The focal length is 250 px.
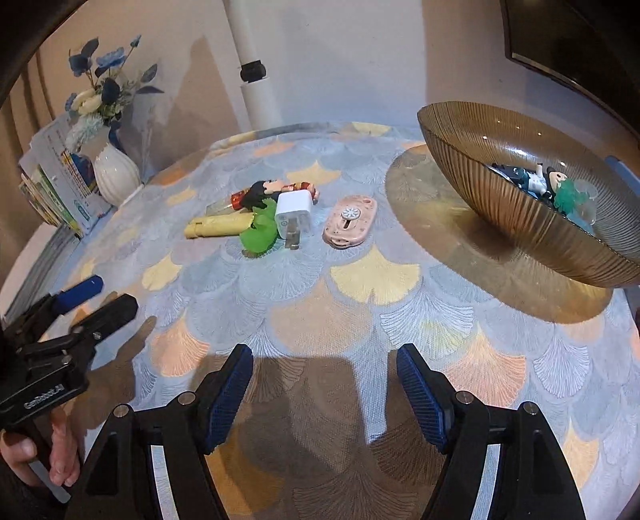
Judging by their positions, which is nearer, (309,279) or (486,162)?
(309,279)

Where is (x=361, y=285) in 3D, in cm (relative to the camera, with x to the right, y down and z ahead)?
(2.4, 0.1, 14.9)

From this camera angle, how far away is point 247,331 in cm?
14.3

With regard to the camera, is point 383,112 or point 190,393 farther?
point 383,112

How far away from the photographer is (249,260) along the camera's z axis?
180 millimetres

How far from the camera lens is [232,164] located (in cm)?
27.2

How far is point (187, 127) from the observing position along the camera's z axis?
1.202 feet

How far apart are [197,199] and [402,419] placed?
301 millimetres

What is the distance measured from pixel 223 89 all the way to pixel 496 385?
20.30 inches

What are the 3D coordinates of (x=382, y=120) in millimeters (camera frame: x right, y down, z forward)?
(98, -265, 333)

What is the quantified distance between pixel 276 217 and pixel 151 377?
14.6 centimetres

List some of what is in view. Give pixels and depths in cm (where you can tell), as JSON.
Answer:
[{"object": "green toy", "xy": [260, 232], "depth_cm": 17.3}, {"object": "yellow tube", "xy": [218, 226], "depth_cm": 20.3}, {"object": "pink oval case", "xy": [351, 220], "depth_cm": 17.6}, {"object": "dark-haired doll", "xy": [264, 190], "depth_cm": 19.3}, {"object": "white charger plug", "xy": [294, 212], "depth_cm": 16.9}, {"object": "amber ribbed glass bowl", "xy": [500, 192]}]

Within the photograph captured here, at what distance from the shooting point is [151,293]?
7.07 inches

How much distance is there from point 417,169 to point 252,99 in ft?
0.766

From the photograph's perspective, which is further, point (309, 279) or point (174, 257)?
point (174, 257)

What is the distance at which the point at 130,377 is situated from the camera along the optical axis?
0.429 feet

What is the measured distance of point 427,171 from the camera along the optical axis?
21.5cm

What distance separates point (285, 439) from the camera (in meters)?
0.102
